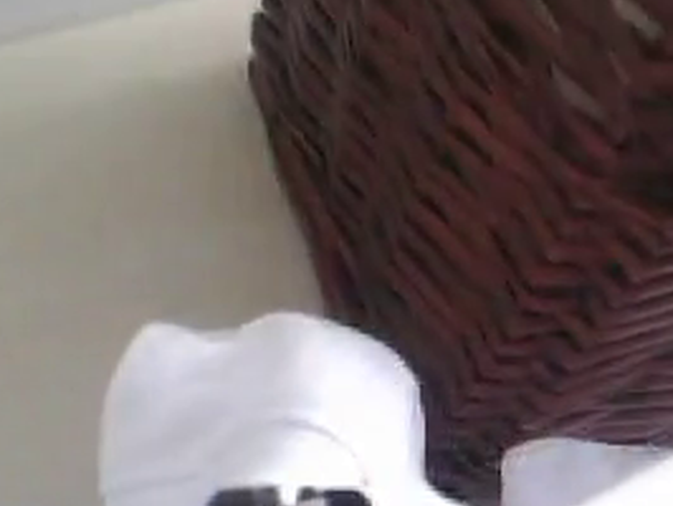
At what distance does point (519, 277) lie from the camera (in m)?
0.31

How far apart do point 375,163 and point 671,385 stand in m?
0.11

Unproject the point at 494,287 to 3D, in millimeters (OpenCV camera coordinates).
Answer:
(40, 9, 319)

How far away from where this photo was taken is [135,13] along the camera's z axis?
1.785 ft

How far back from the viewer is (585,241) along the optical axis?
282 millimetres

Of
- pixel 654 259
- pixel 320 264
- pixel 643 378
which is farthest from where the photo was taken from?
pixel 320 264

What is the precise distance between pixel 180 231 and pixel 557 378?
0.20 meters

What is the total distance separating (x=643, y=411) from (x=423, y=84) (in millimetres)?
128

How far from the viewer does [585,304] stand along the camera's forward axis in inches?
11.98

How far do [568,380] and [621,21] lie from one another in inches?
5.12

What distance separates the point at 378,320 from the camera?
1.336 ft

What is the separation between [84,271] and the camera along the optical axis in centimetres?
47.9

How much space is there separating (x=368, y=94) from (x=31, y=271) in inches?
6.90

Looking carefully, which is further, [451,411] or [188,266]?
[188,266]

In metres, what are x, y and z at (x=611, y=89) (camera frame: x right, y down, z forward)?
(0.053, -0.032, 0.245)

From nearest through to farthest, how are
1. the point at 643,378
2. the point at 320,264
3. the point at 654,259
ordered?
1. the point at 654,259
2. the point at 643,378
3. the point at 320,264

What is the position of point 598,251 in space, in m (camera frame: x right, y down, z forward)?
(0.059, 0.000, 0.285)

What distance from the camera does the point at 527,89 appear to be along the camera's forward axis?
0.27 meters

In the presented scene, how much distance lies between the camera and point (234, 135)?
52.3 cm

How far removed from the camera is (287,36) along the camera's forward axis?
17.03 inches

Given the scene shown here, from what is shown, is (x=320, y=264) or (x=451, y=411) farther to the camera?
(x=320, y=264)

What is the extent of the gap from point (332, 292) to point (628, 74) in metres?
0.23

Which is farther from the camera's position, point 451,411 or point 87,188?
point 87,188
